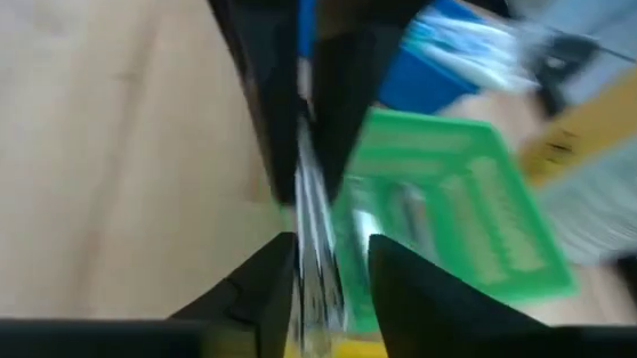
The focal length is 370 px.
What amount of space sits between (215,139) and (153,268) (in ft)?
0.284

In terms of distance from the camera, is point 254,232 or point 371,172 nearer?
point 254,232

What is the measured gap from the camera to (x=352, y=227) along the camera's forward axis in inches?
8.95

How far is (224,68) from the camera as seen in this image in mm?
259

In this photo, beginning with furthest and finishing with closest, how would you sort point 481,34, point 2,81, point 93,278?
point 481,34 > point 2,81 > point 93,278

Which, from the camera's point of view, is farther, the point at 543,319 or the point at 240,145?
the point at 543,319

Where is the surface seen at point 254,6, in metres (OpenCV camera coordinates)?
(-0.015, -0.040, 0.085)

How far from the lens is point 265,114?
0.317 ft

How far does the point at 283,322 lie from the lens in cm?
8.2

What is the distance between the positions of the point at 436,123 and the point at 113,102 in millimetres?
194

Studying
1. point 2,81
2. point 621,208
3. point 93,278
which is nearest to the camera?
point 93,278

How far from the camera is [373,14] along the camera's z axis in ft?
0.313

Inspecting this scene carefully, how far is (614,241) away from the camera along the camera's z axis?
0.259 metres

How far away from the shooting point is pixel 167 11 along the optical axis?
0.266 m

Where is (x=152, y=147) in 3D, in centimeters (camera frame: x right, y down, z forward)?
(-9.5, -1.8, 20.7)

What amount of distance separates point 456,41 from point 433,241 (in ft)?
0.491

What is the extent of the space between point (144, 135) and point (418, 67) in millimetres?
187

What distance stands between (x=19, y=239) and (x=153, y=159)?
7.2 cm

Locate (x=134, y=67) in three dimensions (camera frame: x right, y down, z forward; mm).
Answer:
(-118, -71, 230)

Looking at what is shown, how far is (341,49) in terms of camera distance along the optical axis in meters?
0.105

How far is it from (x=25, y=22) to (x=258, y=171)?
0.168 m

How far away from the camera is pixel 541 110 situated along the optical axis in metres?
0.409

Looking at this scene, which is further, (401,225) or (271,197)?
(401,225)
